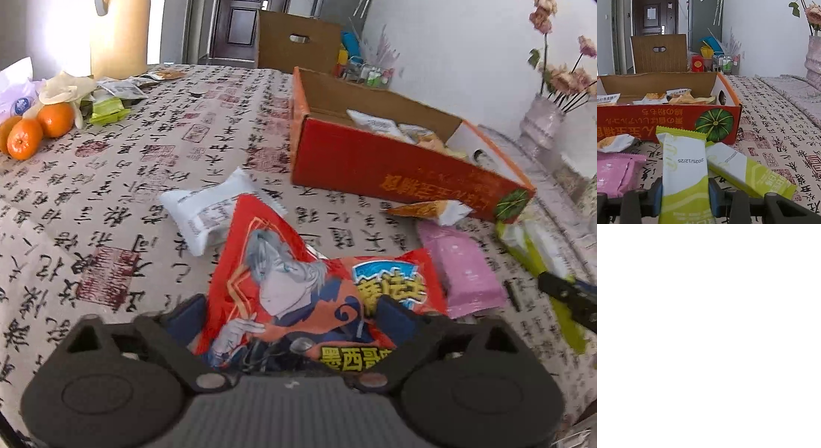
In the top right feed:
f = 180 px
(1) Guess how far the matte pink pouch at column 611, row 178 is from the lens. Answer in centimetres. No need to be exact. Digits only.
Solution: 18
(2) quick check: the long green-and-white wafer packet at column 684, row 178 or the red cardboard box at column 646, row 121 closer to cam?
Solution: long green-and-white wafer packet
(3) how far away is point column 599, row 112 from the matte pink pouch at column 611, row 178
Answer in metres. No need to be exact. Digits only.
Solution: 0.12
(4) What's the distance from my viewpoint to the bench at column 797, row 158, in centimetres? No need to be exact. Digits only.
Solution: 28
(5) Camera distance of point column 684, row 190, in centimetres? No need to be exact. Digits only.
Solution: 12
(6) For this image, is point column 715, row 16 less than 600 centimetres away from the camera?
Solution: yes
